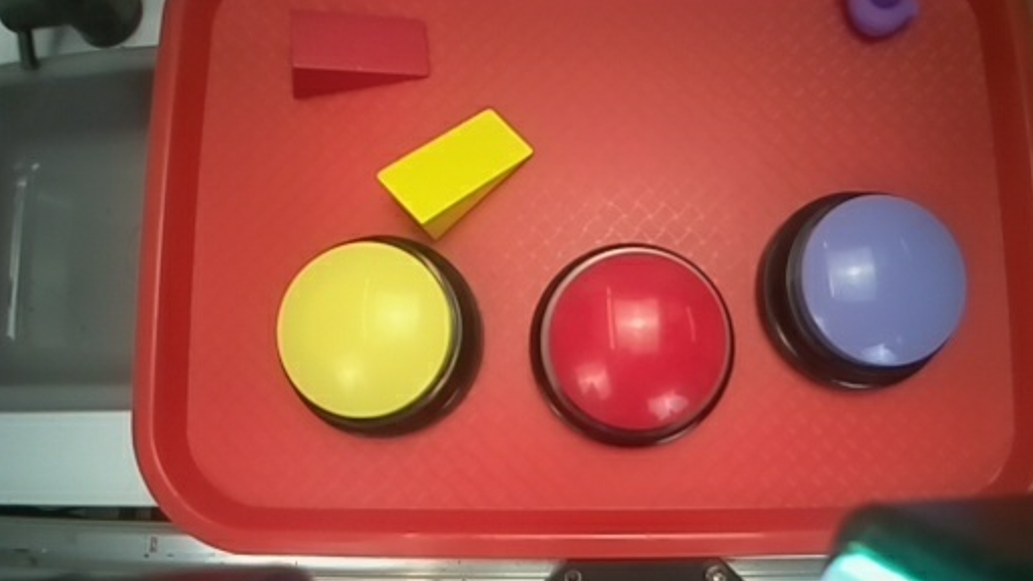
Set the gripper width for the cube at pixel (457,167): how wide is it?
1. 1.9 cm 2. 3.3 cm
2
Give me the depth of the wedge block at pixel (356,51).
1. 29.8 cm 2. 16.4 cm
1
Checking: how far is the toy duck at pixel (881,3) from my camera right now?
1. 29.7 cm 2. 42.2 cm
1
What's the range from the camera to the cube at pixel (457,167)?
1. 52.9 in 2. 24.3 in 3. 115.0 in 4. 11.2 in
4
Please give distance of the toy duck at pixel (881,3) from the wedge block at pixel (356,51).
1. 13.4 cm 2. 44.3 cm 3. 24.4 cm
3
